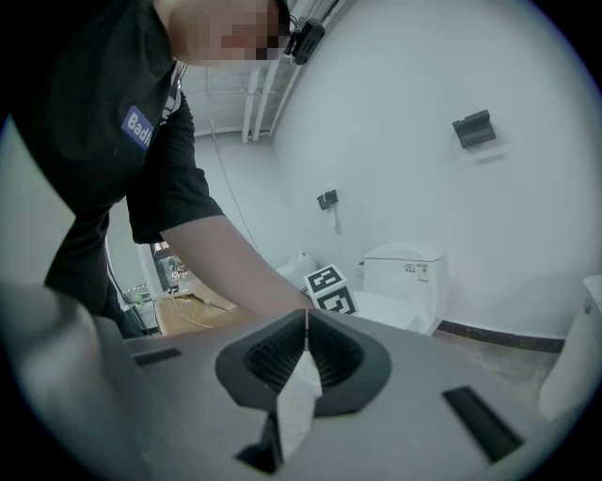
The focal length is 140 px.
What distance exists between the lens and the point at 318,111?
105.7 cm

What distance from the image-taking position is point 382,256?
25.01 inches

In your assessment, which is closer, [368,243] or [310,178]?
[368,243]

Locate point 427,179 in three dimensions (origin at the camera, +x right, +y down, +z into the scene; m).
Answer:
(0.627, -0.310, 0.561)

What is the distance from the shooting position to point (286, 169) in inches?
76.19

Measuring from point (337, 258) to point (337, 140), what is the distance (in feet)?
3.617

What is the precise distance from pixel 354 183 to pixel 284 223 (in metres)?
1.343

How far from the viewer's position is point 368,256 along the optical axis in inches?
27.85

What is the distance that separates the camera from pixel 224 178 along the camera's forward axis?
1.851 metres

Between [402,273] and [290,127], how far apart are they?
1993mm

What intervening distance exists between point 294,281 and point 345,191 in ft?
3.358

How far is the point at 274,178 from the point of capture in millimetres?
2136

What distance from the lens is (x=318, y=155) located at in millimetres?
1272

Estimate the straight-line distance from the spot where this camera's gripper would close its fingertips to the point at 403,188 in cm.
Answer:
89.2

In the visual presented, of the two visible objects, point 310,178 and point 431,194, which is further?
point 310,178

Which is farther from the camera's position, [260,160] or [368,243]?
[260,160]

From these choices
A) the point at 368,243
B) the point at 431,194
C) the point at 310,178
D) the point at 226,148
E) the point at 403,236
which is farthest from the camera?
the point at 226,148

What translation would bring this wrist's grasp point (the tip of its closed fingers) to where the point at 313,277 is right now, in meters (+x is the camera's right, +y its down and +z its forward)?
(0.023, 0.017, 0.154)

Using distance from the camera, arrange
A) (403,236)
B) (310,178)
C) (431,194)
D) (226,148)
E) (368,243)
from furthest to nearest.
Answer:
(226,148) > (310,178) > (368,243) > (403,236) > (431,194)

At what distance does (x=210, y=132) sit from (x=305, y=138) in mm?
1617

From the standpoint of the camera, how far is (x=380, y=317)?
481 millimetres

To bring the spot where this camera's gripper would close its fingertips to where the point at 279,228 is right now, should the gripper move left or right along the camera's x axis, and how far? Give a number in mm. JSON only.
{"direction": "left", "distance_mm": 377}

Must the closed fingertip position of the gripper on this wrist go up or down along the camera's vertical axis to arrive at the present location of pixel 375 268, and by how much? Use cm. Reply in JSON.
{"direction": "down", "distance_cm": 9.0}

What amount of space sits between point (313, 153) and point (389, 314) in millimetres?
1474

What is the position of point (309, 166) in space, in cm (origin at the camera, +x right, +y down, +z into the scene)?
(5.1, -80.0, 143.9)

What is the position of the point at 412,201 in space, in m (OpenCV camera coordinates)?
(0.601, -0.217, 0.671)

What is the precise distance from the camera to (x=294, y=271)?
1.489 m
